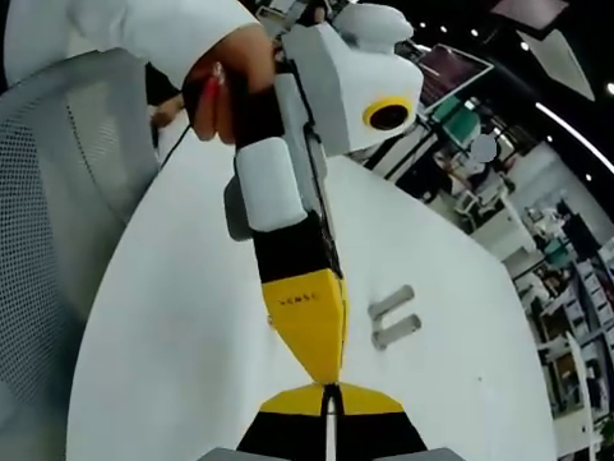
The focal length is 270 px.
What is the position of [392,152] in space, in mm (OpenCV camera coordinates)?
(637, -604, 1946)

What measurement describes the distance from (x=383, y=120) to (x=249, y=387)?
0.738 ft

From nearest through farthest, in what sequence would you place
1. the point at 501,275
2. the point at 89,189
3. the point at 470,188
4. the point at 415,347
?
the point at 89,189, the point at 415,347, the point at 501,275, the point at 470,188

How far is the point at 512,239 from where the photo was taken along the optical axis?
8.589ft

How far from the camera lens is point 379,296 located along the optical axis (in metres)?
0.368

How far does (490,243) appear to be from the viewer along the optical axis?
2.762 m

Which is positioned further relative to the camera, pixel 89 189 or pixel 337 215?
pixel 337 215

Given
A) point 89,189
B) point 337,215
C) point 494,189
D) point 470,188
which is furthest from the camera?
point 494,189

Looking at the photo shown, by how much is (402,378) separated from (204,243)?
0.288 meters

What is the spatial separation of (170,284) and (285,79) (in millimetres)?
204

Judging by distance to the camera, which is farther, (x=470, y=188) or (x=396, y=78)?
(x=470, y=188)

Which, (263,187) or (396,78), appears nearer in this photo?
(263,187)

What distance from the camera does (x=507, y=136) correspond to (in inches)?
165.67

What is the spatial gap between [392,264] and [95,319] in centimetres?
41.7

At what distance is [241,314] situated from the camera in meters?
0.247

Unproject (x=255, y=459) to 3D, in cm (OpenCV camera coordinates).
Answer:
(-1.3, 5.4, 4.8)

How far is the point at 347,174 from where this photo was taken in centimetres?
55.6

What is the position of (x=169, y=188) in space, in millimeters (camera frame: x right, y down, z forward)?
(-166, -55, 298)

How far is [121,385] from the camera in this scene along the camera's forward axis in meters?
0.148

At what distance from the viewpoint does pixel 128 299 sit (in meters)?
0.197

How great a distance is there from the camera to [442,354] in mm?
360

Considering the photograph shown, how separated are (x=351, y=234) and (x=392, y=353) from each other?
0.192 meters

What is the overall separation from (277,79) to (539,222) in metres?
4.763
